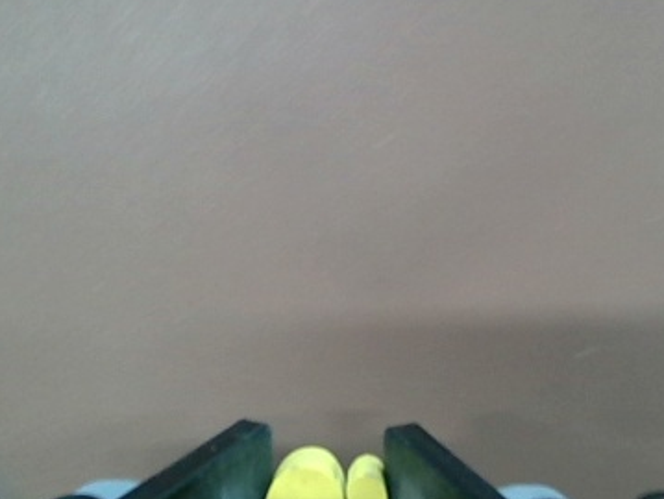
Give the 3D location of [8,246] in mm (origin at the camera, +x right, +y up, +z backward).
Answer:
(-84, 1, -193)

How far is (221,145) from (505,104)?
0.074m

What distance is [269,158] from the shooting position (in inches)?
7.32

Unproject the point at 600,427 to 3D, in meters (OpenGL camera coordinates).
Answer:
(0.070, -0.046, -0.186)

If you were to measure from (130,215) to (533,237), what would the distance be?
10.5cm

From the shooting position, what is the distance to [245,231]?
7.41 inches

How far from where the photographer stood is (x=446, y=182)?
183mm

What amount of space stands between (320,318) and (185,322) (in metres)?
0.035

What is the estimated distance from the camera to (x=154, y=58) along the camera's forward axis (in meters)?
0.186

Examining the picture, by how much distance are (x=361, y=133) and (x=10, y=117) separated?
9.2cm

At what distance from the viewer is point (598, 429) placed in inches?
7.32

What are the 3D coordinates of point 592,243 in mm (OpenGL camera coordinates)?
(67, 2, -181)

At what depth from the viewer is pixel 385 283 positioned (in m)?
0.187

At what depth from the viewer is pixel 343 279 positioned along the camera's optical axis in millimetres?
187

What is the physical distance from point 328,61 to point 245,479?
102mm

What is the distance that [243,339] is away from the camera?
191 mm

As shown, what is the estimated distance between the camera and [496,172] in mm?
182

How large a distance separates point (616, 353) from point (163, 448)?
12.1cm
